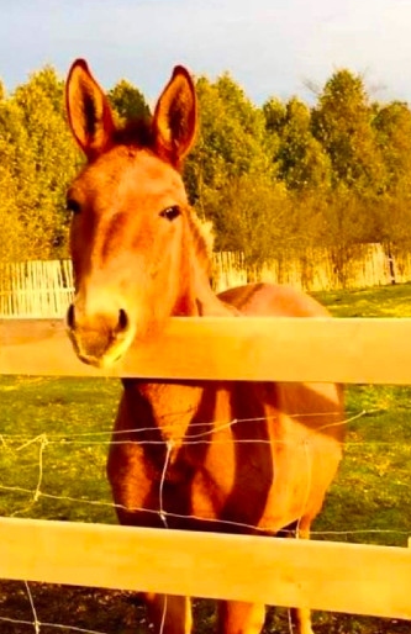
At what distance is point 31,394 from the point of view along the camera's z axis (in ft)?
42.2

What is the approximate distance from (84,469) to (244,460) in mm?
5303

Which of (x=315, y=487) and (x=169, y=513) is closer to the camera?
(x=169, y=513)

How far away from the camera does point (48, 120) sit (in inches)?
980

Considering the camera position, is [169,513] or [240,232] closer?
[169,513]

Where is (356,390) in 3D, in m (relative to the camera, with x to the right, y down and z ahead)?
(2.15, 1.05, 11.52)

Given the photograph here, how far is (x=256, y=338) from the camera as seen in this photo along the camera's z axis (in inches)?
89.5

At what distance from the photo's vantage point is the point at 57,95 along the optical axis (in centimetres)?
2686

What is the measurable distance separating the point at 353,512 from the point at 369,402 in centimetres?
425

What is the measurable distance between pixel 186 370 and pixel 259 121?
3056 centimetres

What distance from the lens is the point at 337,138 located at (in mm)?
36983

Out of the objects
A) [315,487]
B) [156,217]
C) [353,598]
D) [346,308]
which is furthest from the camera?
[346,308]

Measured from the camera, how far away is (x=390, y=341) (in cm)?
217

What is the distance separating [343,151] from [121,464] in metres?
35.5

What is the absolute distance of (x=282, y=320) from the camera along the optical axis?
226 centimetres

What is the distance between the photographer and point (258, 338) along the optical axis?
2.27m

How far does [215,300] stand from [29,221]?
2126 cm

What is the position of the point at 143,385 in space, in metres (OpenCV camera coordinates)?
(-0.21, 0.24, 2.78)

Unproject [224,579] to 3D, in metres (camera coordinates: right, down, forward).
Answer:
(0.05, 0.72, 2.22)

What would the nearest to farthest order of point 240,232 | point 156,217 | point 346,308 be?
point 156,217, point 346,308, point 240,232

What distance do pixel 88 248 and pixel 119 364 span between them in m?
0.39

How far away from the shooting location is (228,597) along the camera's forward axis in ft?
7.31

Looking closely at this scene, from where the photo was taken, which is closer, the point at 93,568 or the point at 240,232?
the point at 93,568
